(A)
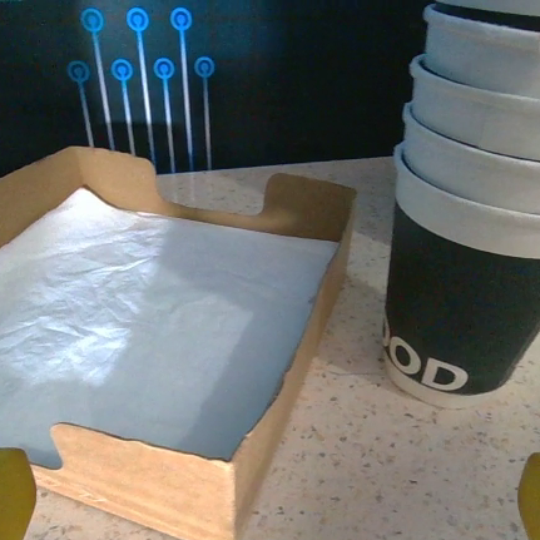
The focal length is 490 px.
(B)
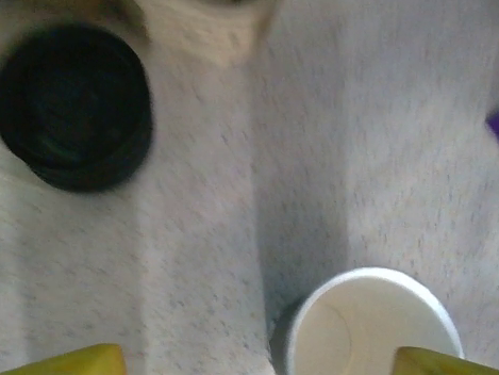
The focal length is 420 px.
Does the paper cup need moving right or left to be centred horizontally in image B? left
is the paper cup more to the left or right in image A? right
